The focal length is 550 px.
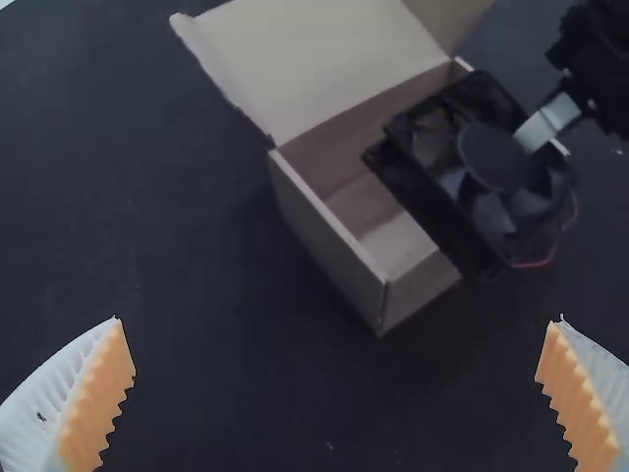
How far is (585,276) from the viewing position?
1.323ft

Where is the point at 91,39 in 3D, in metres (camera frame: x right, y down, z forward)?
(-0.318, -0.265, 0.581)

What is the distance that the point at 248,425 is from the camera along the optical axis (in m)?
0.353

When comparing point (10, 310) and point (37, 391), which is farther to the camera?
point (10, 310)

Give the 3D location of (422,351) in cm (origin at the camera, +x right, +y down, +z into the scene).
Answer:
(5.9, 7.5, 37.8)

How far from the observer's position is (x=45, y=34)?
60.4 cm

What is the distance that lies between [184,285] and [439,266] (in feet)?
0.643

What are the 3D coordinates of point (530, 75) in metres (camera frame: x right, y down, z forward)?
(0.205, -0.183, 0.522)

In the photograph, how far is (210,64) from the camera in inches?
12.01

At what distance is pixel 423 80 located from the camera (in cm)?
40.4

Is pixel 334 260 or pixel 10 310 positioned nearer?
pixel 334 260

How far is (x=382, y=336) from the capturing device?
1.262 ft

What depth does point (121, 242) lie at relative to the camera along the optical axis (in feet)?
1.405

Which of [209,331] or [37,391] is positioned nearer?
[37,391]

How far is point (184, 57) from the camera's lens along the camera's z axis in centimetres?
54.6

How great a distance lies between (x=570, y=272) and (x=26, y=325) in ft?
1.513

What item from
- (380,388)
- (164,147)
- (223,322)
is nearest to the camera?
(380,388)

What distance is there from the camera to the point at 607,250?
41.4cm

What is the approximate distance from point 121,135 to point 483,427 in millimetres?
420

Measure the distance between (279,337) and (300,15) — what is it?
0.803 ft

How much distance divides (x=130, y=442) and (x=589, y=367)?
1.102 feet

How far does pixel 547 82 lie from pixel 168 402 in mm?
477

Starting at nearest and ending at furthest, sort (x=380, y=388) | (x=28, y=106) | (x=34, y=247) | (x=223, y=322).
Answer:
(x=380, y=388) < (x=223, y=322) < (x=34, y=247) < (x=28, y=106)
